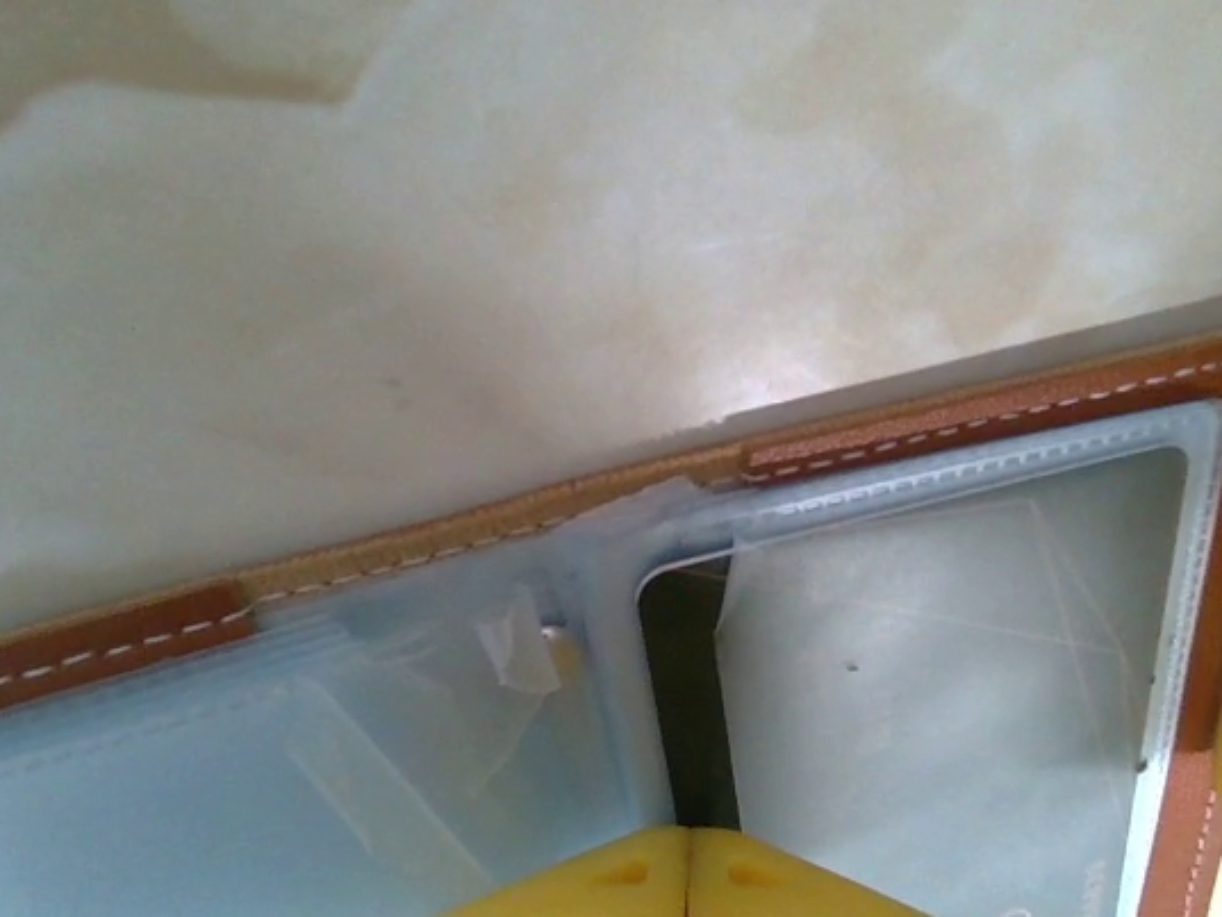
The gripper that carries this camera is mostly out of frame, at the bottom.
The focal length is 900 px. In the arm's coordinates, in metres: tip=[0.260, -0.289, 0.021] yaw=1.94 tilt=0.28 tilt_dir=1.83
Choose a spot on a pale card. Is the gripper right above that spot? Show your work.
Pale card: pixel (945, 667)
Going straight down, the gripper lands at: (676, 845)
Gap right in the image ~ 0.030 m
Gap up in the image ~ 0.019 m
Image right, in the arm's axes = (cos(yaw), sin(yaw)) = (cos(1.94), sin(1.94)) = (-0.361, 0.933)
Image up, in the arm's axes = (-sin(yaw), cos(yaw)) = (-0.933, -0.361)
Move = gap right * image right + gap up * image up = 0.030 * (-0.361, 0.933) + 0.019 * (-0.933, -0.361) = (-0.029, 0.021) m
New position = tip + move = (0.260, -0.289) + (-0.029, 0.021) = (0.231, -0.268) m
Distance to move = sqrt((-0.029)**2 + 0.021**2) = 0.036 m
Lined up (within 0.02 m)? 0.036 >= 0.02, so no
